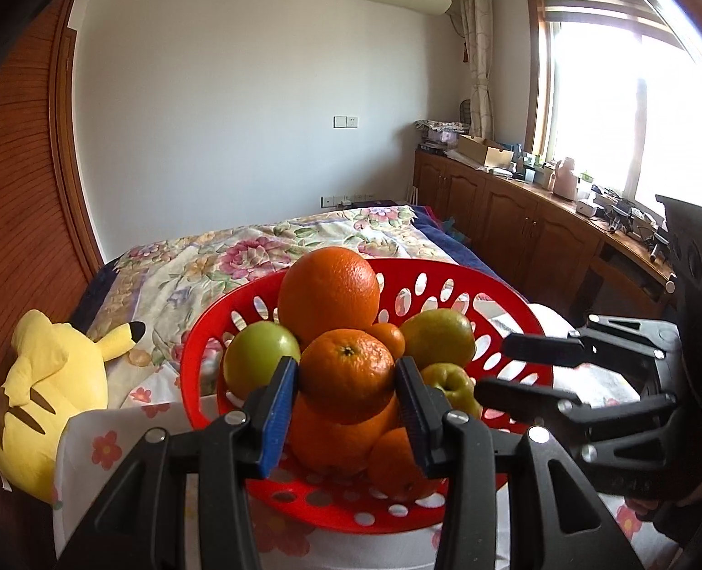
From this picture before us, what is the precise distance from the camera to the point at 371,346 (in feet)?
0.39

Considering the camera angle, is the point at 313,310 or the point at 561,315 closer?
the point at 313,310

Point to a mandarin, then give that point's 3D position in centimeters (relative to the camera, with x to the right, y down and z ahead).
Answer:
[346,382], at (-0.2, 3.8, 10.3)

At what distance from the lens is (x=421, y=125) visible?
1.81 metres

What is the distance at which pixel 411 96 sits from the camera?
1.71 m

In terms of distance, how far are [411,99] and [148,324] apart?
6.962 feet

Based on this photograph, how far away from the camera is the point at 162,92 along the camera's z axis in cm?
111.3

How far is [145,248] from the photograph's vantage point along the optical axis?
96.2 cm

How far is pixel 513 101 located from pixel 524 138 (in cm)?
29.1

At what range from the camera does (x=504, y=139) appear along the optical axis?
1.56m

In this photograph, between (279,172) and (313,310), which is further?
(279,172)

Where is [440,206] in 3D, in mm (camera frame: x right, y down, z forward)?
(645, -570, 1890)

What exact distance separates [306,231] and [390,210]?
435 mm

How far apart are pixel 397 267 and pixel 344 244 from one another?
0.83 m

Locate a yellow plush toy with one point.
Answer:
[46,391]

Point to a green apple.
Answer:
(260,359)

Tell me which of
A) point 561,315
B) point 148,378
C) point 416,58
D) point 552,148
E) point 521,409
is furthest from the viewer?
point 416,58

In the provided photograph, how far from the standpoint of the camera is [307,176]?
1.85 meters

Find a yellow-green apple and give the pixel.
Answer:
(451,387)

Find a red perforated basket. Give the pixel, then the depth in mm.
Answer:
(442, 269), 252 mm

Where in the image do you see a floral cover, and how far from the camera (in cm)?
(205, 259), 95.2 cm

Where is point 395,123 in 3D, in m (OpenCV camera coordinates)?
(0.329, -1.201, 1.812)

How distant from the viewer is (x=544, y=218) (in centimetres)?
110.7
